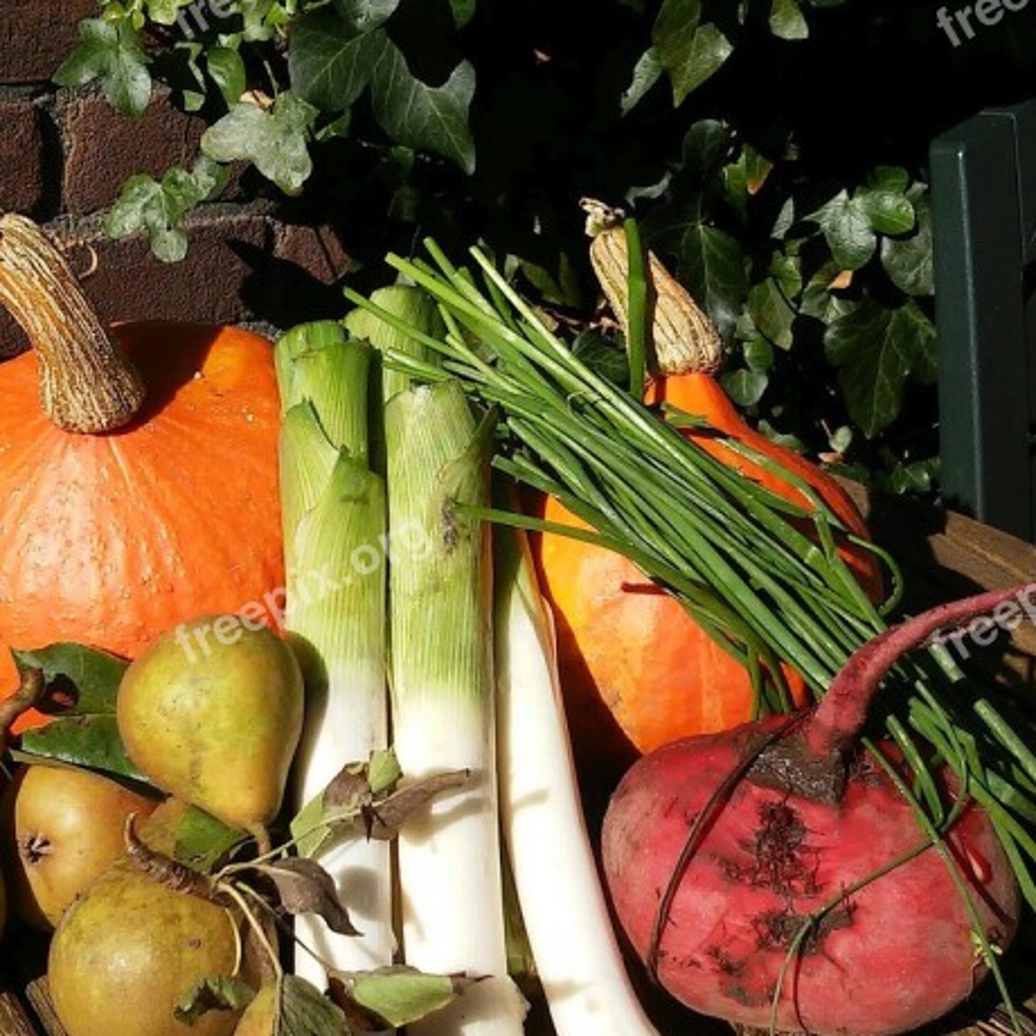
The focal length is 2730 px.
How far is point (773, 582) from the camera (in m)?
0.922
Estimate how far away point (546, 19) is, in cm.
130.6
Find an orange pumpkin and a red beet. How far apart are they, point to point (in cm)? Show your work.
Orange pumpkin: pixel (636, 618), depth ≈ 95.6 cm
Red beet: pixel (816, 856), depth ≈ 86.3 cm
Offset in the image plane ≈ 9.0 cm
Depth offset = 95.6 - 86.3 = 9.3 cm
Total distance = √(offset in the image plane² + depth offset²) = √(9.0² + 9.3²) = 12.9 cm
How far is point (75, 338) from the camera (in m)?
0.970
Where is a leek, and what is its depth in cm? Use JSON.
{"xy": [447, 735], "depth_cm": 90.5}
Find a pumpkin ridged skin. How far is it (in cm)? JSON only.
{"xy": [91, 507], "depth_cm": 99.3}
